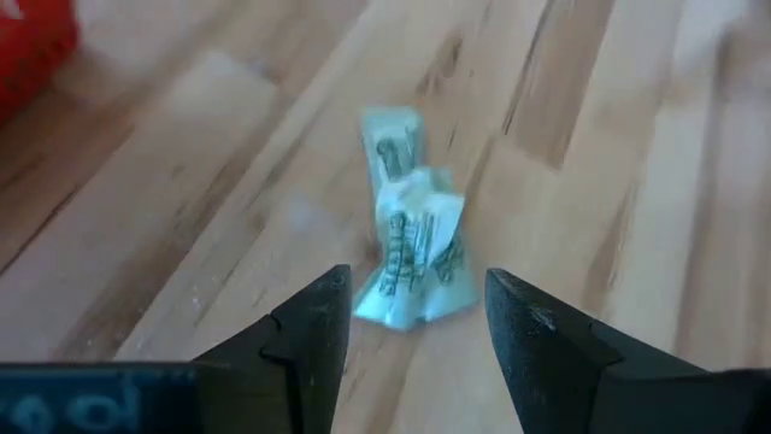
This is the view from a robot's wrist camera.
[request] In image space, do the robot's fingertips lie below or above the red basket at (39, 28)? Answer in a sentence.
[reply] In the photo, the robot's fingertips are below the red basket at (39, 28).
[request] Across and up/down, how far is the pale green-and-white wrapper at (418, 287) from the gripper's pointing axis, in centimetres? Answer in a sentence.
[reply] The in-plane displacement from the gripper axis to the pale green-and-white wrapper at (418, 287) amounts to 0.2 cm right and 2.5 cm down.
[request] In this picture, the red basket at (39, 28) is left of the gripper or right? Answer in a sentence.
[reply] The red basket lies to the gripper's left.
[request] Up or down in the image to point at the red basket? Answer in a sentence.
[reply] To be aimed dead at the red basket, I should move in my camera view up.
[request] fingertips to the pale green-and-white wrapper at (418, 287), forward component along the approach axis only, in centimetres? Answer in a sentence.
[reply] The fingertips would come level with the pale green-and-white wrapper after a forward move of 4.5 cm.
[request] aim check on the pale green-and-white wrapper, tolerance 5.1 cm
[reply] Yes.
